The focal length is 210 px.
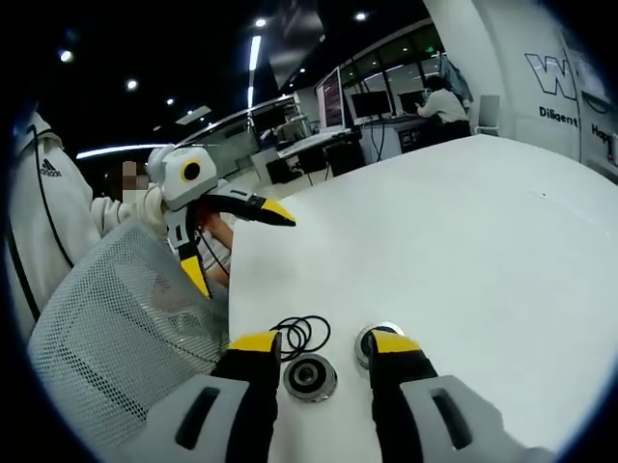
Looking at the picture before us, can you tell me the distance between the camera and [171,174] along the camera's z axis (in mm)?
186

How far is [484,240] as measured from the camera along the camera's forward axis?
205mm

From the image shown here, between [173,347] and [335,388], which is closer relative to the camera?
[335,388]

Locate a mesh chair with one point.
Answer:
[116,328]

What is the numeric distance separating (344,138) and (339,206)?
37.8 cm

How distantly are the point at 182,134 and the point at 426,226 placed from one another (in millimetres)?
5875

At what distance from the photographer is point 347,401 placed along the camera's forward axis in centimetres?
12.1

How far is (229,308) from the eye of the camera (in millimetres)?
256

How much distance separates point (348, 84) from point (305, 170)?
250.2 centimetres

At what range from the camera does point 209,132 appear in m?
4.17

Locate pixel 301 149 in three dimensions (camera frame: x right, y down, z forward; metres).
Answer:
(-0.051, -0.300, 0.659)

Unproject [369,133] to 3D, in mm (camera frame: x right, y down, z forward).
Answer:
(526, -1033, 1811)

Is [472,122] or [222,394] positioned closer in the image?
[222,394]

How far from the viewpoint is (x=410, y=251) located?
24.3cm

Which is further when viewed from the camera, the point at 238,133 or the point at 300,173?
the point at 238,133

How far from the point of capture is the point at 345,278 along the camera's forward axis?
0.24 m

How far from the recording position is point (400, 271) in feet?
0.73

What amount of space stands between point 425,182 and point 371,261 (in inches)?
10.62
